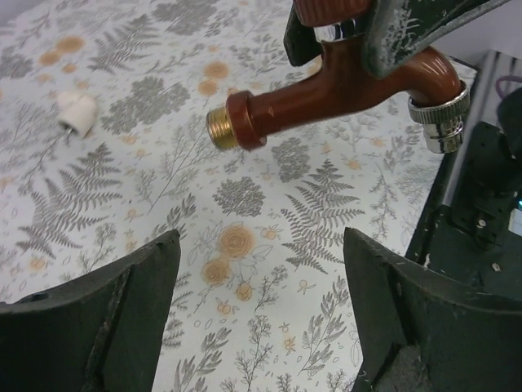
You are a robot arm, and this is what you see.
Turn this photo 90° to the right: does the dark red-brown faucet at pixel (341, 90) end up above or below the fitting at pixel (441, 120)?

above

To retreat from the fitting at pixel (441, 120), should a gripper at the image's centre head right or left in the picture?

left

